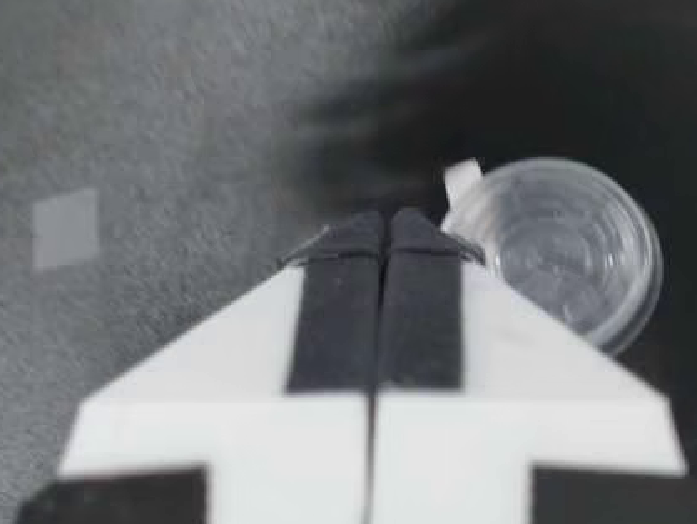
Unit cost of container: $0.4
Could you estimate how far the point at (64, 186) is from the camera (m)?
0.298 m.
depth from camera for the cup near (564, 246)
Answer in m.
0.232 m.
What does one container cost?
One container costs $0.4.
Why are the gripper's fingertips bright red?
They aren't red; they're black.
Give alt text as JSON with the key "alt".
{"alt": "A black and white gripper beside a clear round plastic container on a dark surface"}
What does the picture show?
A closed black and white gripper is over a dark grey surface, with a clear round plastic container to its right and a small pale square to its left.
